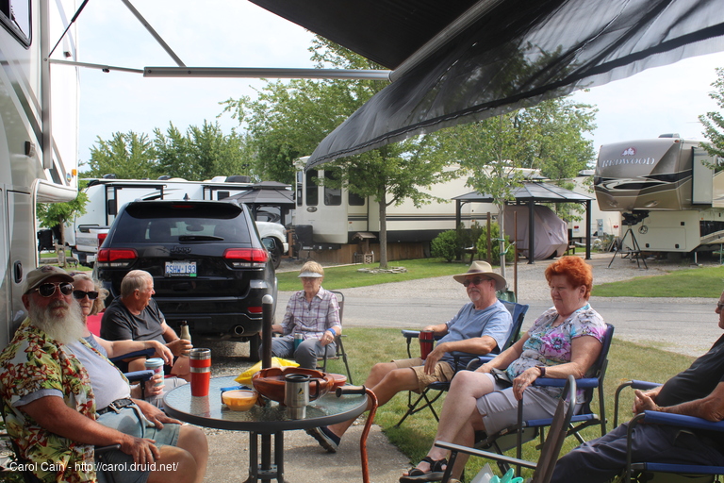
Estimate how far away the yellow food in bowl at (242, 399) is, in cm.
237.7
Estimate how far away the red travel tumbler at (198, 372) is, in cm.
263.3
